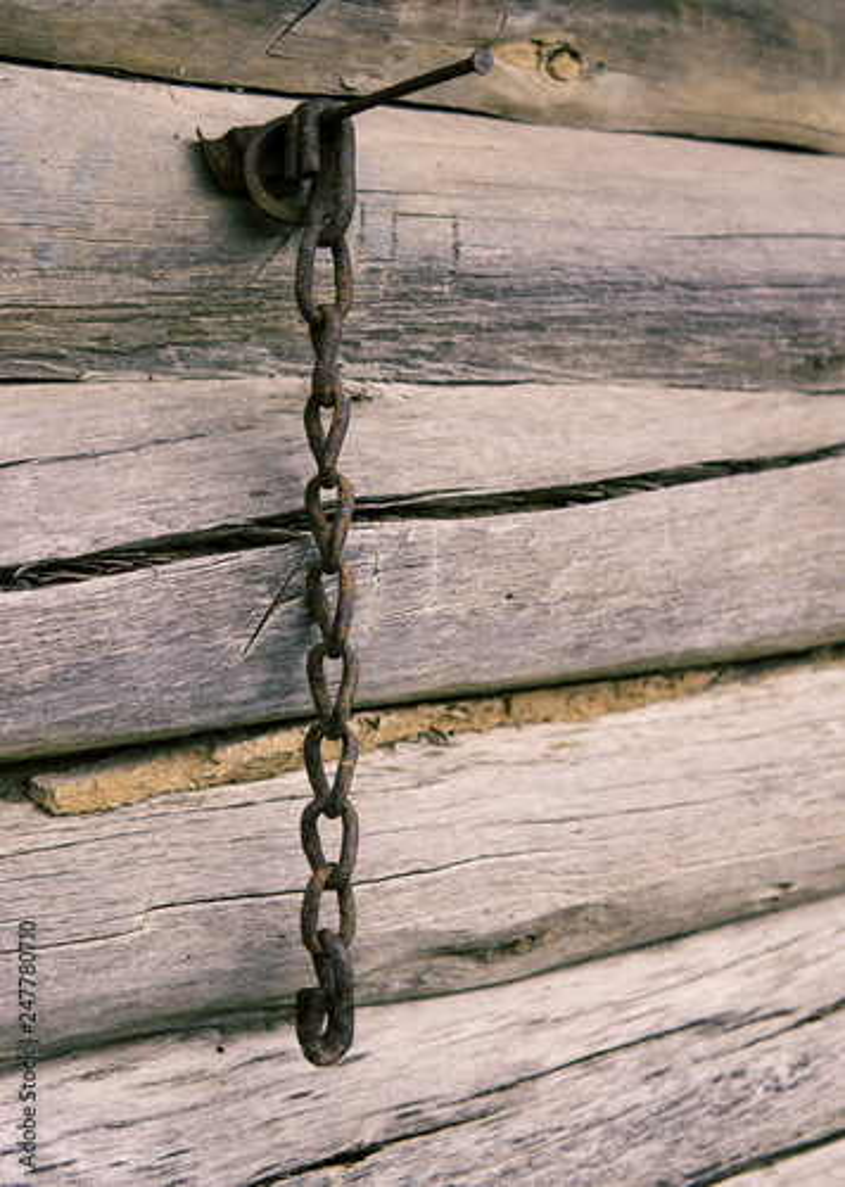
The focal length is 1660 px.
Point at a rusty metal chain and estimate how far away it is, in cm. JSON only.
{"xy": [328, 400], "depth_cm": 84.5}
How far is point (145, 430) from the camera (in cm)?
87.7
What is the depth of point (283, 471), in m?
0.91
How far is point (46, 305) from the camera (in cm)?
85.2
